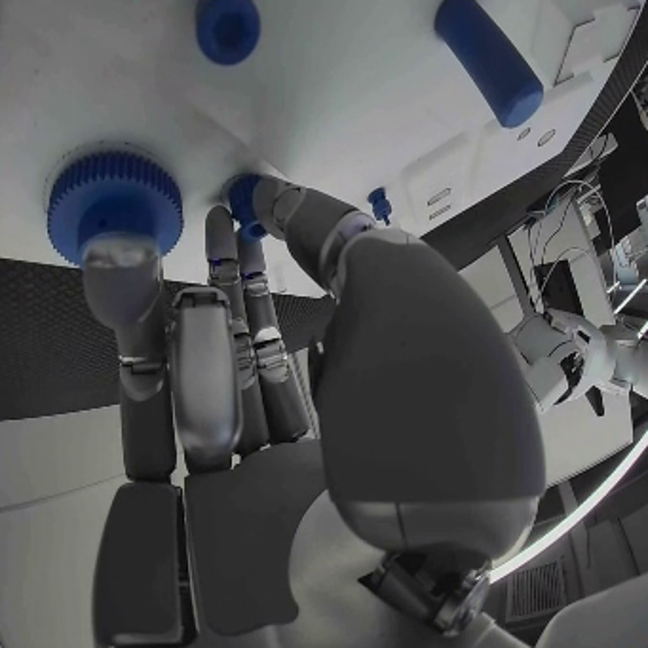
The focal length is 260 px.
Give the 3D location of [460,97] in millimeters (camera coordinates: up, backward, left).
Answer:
(99, -109, -78)

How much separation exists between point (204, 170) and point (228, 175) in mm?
13

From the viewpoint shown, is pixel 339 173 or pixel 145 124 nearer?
pixel 145 124

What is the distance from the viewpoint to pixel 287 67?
2.78 inches

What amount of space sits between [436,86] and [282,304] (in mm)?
292

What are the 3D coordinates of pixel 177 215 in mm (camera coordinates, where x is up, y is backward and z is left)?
(37, -98, 65)

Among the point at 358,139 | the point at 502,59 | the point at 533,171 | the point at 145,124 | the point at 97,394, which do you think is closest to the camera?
the point at 502,59

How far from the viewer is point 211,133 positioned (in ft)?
0.27

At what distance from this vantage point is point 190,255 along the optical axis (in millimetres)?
150

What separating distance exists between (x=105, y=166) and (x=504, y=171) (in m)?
0.32

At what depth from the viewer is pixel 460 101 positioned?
0.369 ft

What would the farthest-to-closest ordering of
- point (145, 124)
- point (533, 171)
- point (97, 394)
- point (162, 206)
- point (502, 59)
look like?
1. point (97, 394)
2. point (533, 171)
3. point (162, 206)
4. point (145, 124)
5. point (502, 59)

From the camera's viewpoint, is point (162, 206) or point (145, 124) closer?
point (145, 124)

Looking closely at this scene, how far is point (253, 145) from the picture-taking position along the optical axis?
0.10 metres

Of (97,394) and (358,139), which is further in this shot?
(97,394)

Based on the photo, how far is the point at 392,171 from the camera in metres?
0.16

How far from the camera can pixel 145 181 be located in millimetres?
75

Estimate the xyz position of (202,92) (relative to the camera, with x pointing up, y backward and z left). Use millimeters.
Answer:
(61, -66, 41)

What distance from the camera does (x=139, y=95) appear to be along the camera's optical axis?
2.16 inches

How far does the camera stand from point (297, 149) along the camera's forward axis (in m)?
0.11

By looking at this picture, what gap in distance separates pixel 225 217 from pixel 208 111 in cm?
4.7

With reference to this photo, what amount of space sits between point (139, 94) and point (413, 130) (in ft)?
0.44

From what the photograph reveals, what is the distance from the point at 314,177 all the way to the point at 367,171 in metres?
0.04
